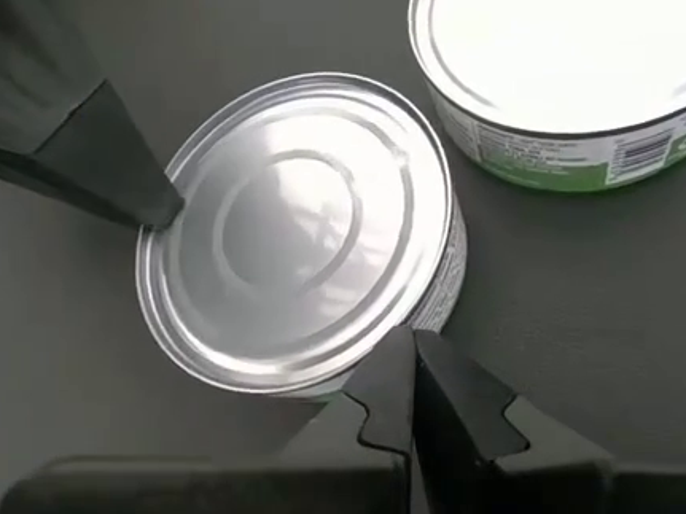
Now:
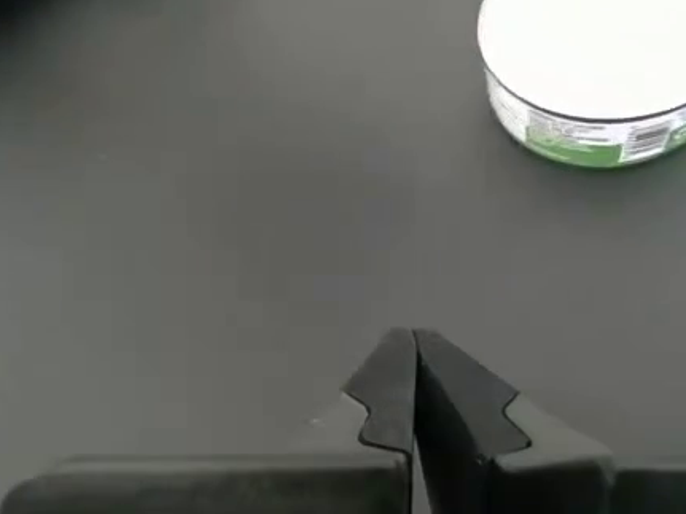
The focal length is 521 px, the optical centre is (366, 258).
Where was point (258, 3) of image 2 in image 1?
[182, 13]
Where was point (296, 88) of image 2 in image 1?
[222, 109]
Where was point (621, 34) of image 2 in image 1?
[596, 19]
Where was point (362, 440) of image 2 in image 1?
on the gripper
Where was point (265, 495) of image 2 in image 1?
on the gripper
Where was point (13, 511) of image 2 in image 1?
on the gripper
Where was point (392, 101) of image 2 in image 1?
hidden
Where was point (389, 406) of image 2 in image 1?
on the gripper
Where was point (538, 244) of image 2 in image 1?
[509, 294]
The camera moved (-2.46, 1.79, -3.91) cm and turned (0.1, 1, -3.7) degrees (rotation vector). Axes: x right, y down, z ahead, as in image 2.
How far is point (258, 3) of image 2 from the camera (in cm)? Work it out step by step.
Match in image 1: (182, 13)
Lens distortion: small
With the camera's turn undone = (182, 13) rotated by (-0.1, -1, 3.7) degrees = (188, 1)
Shift in x = 188 - 258 = -70 px
Pixels from centre = 188 - 366 = -178 px
Depth = (focal length * move right - pixels from centre * move ahead) / shift = (521 * (-2.46) - (-178) * (-3.91)) / (-70) = (-1281.66 - 695.98) / (-70) = -1977.64 / (-70) = 28.3 cm
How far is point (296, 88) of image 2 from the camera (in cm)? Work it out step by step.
Match in image 1: (222, 109)
Lens distortion: small
With the camera's turn undone = (222, 109) rotated by (-0.1, -1, 3.7) degrees = (222, 100)
Shift in x = 222 - 296 = -74 px
Pixels from centre = 222 - 366 = -144 px
Depth = (focal length * move right - pixels from centre * move ahead) / shift = (521 * (-2.46) - (-144) * (-3.91)) / (-74) = (-1281.66 - 563.04) / (-74) = -1844.7 / (-74) = 24.9 cm
